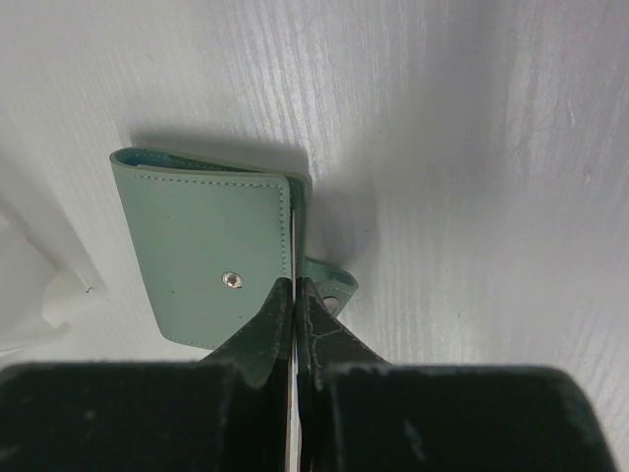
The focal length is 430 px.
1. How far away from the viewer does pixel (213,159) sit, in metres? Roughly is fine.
about 0.17 m
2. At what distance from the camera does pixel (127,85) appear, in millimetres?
about 158 mm
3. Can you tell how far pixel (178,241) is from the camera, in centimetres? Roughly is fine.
about 17 cm
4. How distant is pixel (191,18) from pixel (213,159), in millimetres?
about 50 mm
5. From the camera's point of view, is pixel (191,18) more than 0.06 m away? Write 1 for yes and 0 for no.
1
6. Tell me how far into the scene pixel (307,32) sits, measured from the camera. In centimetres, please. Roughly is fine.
about 13 cm
